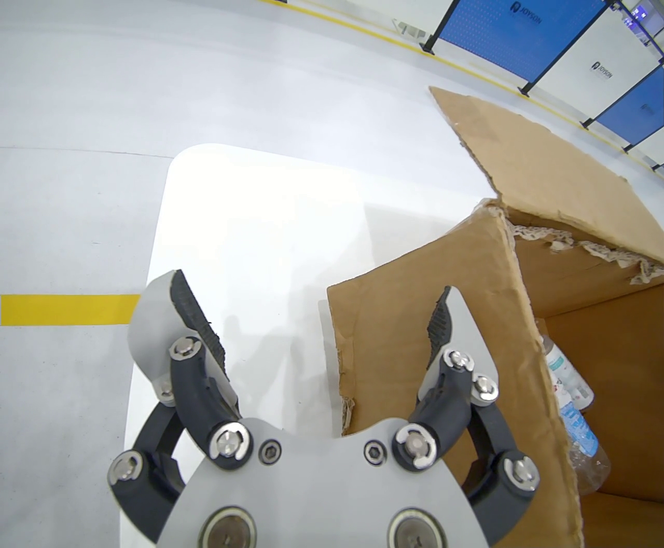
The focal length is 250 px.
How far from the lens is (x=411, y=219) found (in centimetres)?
33.3

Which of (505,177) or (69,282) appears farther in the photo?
(69,282)

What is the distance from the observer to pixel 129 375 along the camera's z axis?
704 mm

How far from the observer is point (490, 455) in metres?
0.069

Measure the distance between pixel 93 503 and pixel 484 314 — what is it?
98.4 cm

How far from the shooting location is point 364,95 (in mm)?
1611

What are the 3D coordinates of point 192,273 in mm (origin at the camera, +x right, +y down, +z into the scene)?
(-113, -5, 214)

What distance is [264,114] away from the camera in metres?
1.264

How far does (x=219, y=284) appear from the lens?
21.9cm

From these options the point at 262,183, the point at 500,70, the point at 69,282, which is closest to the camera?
the point at 262,183

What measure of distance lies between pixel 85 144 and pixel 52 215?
1.127 feet

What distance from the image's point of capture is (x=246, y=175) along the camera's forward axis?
272 millimetres

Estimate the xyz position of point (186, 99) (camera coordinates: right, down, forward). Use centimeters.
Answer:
(-65.9, -87.1, 115.3)

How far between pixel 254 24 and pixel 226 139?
1.177 meters

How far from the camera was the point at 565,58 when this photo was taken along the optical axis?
2.451 metres

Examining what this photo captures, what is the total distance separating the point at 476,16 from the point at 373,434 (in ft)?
11.195

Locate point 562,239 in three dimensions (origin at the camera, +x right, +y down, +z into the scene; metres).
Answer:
(0.149, -0.025, 0.146)

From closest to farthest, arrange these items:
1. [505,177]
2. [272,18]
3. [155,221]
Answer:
[505,177]
[155,221]
[272,18]

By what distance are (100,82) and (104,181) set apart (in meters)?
0.612

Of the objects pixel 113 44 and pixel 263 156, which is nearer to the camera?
pixel 263 156

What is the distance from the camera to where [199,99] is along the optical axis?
1.174 meters

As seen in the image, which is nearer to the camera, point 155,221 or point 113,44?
point 155,221

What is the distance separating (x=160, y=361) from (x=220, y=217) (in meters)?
0.190
